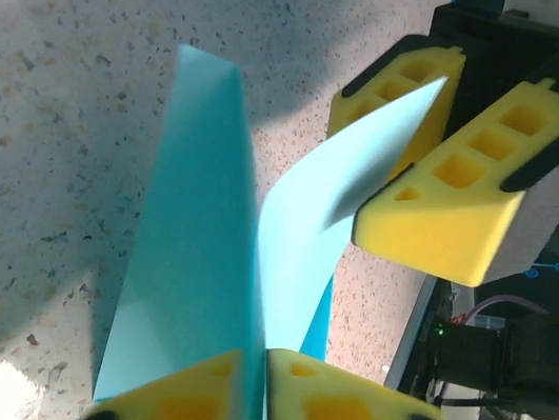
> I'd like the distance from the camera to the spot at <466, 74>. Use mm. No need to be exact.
138 mm
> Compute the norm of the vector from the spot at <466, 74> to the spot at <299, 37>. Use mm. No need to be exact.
94 mm
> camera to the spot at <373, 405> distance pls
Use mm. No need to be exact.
66 mm
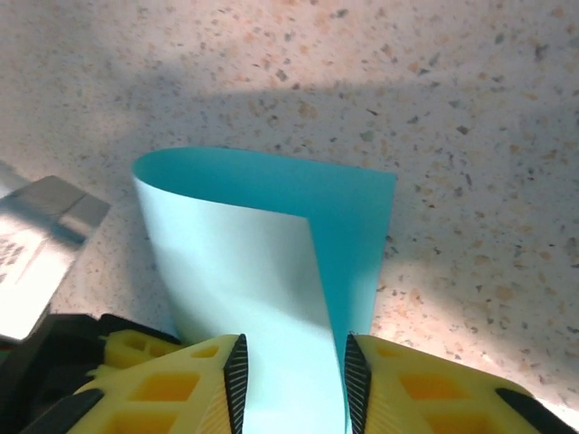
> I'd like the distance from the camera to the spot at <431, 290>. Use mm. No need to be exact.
106 mm
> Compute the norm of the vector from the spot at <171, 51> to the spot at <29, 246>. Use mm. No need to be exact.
105 mm
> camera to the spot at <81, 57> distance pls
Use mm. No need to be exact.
206 mm
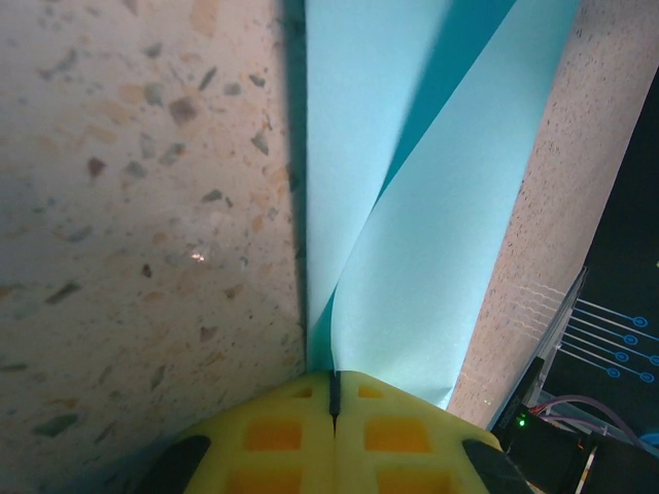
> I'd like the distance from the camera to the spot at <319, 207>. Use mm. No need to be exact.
71 mm
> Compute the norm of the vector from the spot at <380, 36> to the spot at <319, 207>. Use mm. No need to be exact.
31 mm
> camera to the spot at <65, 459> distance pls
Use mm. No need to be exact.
50 mm
